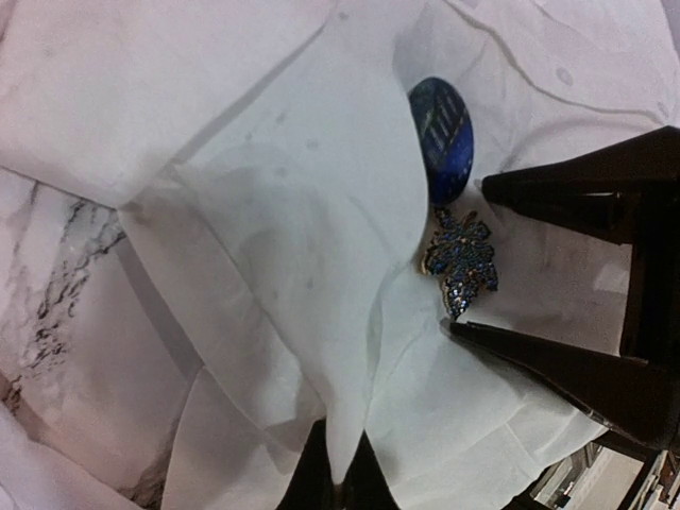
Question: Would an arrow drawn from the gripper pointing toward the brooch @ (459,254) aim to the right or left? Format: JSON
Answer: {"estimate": "right"}

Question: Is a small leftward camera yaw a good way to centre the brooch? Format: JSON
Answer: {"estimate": "no"}

